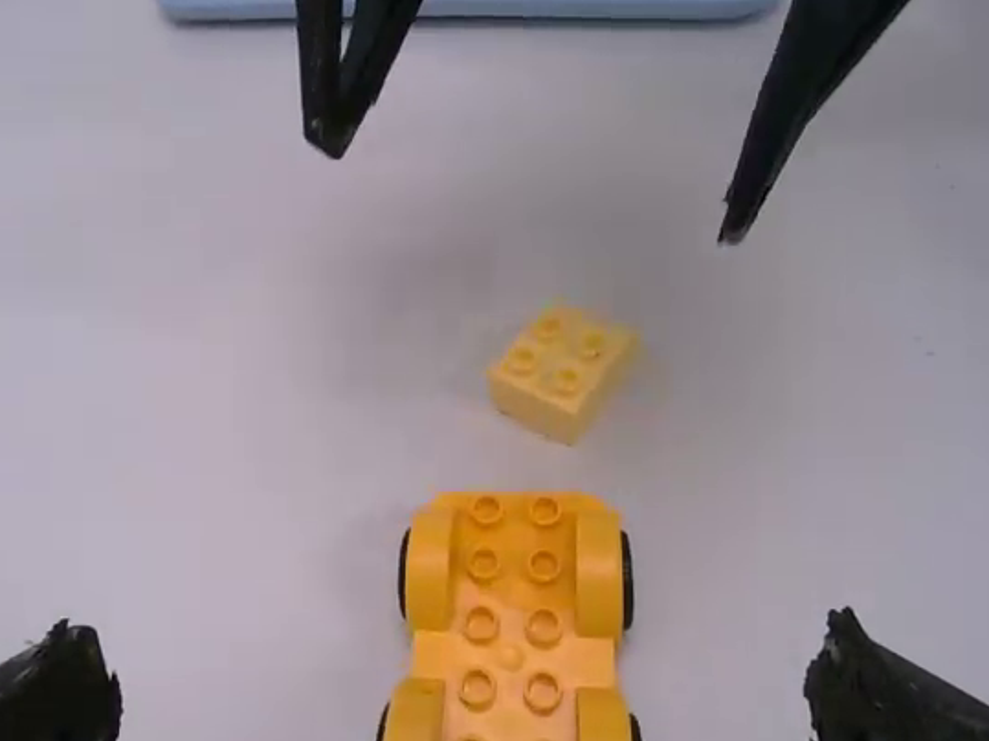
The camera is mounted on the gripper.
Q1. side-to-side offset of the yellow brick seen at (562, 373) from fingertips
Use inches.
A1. That's 1.4 inches right.

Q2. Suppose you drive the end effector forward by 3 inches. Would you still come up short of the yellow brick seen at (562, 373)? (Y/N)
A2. Y

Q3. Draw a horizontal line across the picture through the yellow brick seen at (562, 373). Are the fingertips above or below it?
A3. In the picture, the fingertips are below the yellow brick seen at (562, 373).

